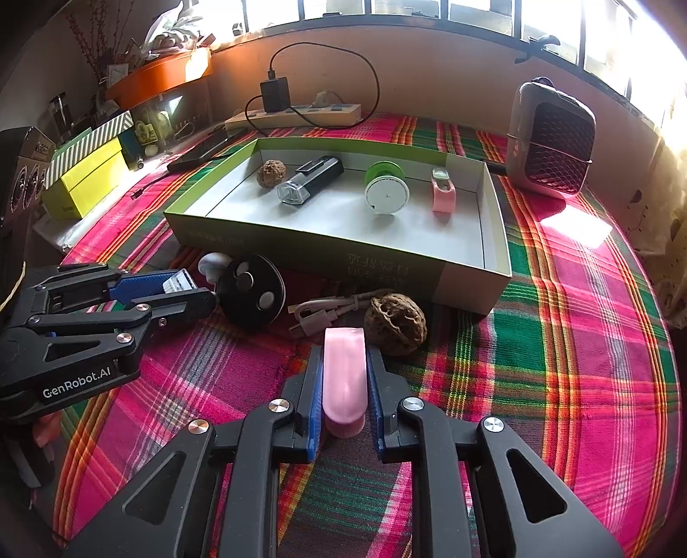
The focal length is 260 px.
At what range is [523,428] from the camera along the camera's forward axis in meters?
0.10

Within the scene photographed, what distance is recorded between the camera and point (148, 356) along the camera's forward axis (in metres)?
0.13

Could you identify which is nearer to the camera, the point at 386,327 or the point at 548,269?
the point at 386,327

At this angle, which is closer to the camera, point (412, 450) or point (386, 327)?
point (412, 450)

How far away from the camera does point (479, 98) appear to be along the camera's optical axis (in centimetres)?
34.6

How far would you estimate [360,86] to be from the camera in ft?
1.33

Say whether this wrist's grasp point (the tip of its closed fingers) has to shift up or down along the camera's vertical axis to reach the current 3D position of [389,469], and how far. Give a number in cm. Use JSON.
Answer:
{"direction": "down", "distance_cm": 4.3}

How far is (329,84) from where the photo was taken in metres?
0.42

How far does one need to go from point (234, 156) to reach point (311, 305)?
0.19 m

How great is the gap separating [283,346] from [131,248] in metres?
0.21

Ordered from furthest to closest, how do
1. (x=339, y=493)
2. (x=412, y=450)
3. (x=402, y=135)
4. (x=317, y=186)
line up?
1. (x=402, y=135)
2. (x=317, y=186)
3. (x=339, y=493)
4. (x=412, y=450)

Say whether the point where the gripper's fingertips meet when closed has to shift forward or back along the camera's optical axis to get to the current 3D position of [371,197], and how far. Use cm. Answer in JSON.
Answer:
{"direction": "forward", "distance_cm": 6.2}

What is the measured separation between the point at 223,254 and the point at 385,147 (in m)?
0.17

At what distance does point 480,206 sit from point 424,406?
191 mm

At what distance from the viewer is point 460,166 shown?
8.21 inches

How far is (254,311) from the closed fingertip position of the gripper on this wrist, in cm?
5.3

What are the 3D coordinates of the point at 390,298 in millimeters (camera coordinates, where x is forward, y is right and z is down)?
(120, 22, 5)

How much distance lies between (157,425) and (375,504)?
0.391ft

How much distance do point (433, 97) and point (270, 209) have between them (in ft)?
1.34

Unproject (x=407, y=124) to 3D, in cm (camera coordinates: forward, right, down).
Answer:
(38.4, 11.3, -28.2)

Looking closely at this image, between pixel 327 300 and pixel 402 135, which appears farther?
pixel 402 135

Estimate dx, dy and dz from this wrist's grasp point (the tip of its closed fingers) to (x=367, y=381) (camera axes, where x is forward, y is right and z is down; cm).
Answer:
(-2.9, 0.9, 0.1)

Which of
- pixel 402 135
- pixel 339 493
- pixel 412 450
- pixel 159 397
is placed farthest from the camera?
pixel 402 135

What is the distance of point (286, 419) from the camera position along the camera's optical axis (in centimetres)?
7.3

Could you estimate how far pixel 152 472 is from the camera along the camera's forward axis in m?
0.04

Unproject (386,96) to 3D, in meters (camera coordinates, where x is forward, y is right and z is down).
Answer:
(0.410, 0.087, -0.372)

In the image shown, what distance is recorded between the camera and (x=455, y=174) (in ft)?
0.71
